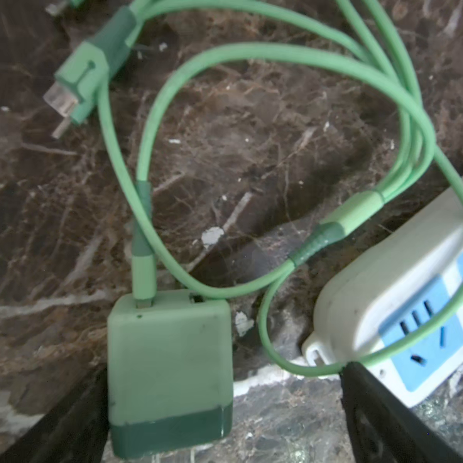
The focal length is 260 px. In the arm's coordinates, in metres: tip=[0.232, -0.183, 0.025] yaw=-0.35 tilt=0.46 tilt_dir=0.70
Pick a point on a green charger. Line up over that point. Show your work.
Green charger: pixel (169, 372)
Where the gripper would land: (224, 381)
Gap right in the picture ≈ -0.020 m
Gap up in the picture ≈ 0.011 m
Picture right, in the arm's axes = (cos(yaw), sin(yaw)) = (cos(-0.35), sin(-0.35)) = (0.939, -0.343)
Picture up, in the arm's axes = (-sin(yaw), cos(yaw)) = (0.343, 0.939)
Move = gap right · picture right + gap up · picture up = -0.020 · (0.939, -0.343) + 0.011 · (0.343, 0.939) = (-0.015, 0.017) m
New position = tip + move = (0.232, -0.183) + (-0.015, 0.017) = (0.217, -0.166) m
Length of the move = √((-0.015)² + 0.017²) = 0.023 m
Already lined up (within 0.02 m)? 0.023 ≥ 0.02, so no
